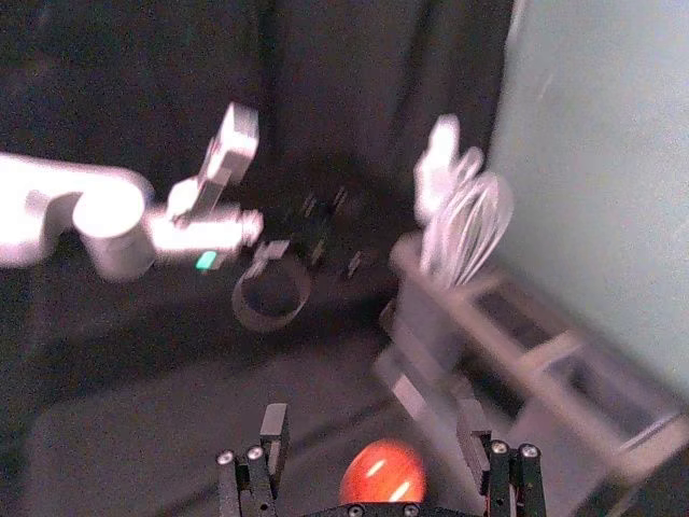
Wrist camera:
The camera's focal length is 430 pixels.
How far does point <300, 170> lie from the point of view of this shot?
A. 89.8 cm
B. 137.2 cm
A. 89.8 cm

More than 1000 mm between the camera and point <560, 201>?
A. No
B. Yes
A. No

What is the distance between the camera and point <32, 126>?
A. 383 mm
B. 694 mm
B. 694 mm

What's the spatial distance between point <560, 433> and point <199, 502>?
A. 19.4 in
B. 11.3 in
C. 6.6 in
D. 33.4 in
B. 11.3 in

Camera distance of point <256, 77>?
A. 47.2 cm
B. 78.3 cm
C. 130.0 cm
B. 78.3 cm

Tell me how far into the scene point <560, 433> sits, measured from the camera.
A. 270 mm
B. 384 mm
A. 270 mm

